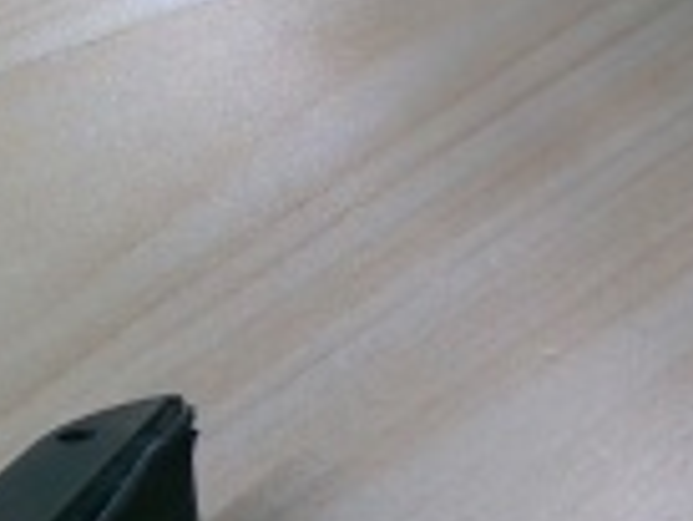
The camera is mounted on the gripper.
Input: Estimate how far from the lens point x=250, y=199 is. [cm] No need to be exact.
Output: Close to 18 cm.
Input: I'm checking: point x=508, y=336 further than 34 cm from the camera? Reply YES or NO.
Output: NO
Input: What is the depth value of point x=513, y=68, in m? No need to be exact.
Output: Depth: 0.19 m.
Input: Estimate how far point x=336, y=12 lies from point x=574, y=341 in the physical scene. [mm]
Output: Estimated: 77 mm.
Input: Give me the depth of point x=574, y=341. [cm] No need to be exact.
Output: The depth is 16 cm.
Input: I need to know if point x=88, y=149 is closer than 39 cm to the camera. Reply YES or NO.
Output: YES
